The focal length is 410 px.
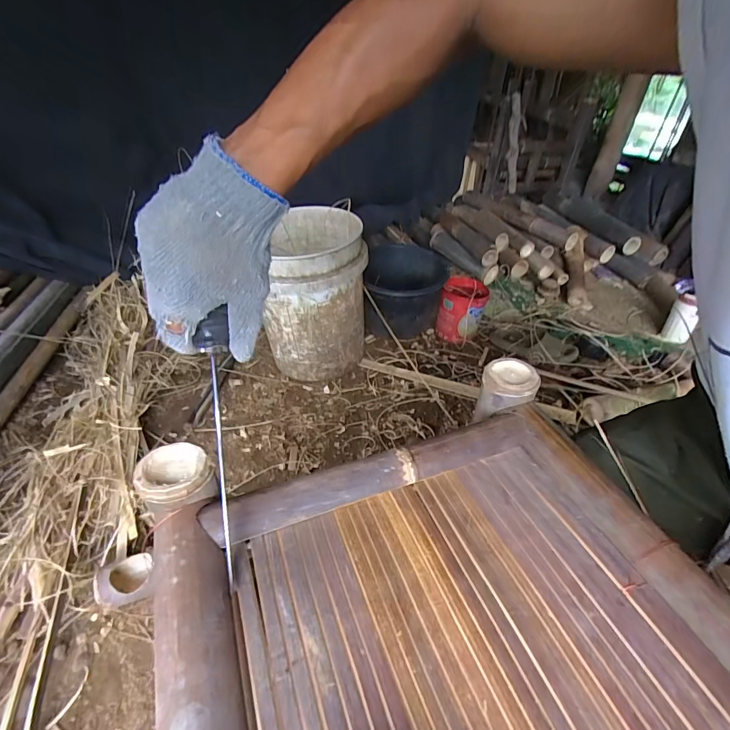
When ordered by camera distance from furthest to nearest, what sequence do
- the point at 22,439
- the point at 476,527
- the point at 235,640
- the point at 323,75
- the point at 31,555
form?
the point at 22,439 → the point at 31,555 → the point at 476,527 → the point at 235,640 → the point at 323,75

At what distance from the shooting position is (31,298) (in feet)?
3.71

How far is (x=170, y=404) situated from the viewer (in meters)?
1.00

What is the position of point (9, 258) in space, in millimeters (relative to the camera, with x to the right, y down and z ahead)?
(-959, -287, 1103)

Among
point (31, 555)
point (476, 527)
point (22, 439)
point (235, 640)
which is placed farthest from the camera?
point (22, 439)

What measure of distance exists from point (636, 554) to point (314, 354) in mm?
795

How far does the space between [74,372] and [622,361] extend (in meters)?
1.52

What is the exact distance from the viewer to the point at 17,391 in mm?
958

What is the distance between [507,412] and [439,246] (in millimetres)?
1150

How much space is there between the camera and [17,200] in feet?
3.95

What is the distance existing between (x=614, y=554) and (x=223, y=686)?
1.118 ft

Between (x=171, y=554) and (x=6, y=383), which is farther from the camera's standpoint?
(x=6, y=383)

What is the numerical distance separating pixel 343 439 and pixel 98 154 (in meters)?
1.09

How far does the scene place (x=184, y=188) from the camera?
0.925 feet

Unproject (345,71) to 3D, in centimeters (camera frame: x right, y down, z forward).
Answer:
(-1.3, -20.5, 28.5)

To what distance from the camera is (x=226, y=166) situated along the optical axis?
264 millimetres

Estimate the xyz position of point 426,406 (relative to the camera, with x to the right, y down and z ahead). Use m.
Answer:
(0.155, 0.105, 1.031)

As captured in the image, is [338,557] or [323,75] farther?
[338,557]

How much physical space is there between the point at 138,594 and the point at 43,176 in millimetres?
1228

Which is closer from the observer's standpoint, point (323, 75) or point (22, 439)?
point (323, 75)

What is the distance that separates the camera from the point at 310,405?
103.7 centimetres

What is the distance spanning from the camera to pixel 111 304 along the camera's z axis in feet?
3.51

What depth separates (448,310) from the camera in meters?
1.19
